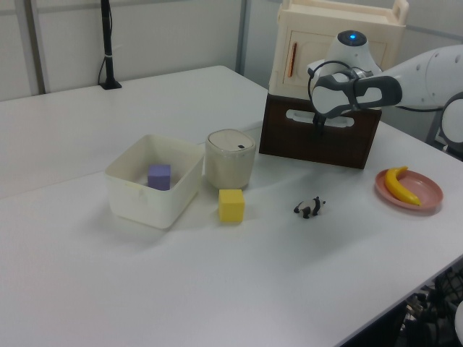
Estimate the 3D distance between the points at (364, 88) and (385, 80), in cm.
5.5
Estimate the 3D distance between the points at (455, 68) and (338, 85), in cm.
26.7
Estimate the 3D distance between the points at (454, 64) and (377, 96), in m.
0.162
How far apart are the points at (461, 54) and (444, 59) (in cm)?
2.9
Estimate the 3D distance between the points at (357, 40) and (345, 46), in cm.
3.2
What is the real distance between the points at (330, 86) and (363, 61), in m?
0.111
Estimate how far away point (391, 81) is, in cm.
85.2
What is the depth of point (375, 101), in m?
0.895
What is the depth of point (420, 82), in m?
0.819
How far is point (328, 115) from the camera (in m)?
1.034
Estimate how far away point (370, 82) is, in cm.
89.2
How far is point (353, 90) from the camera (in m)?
0.933
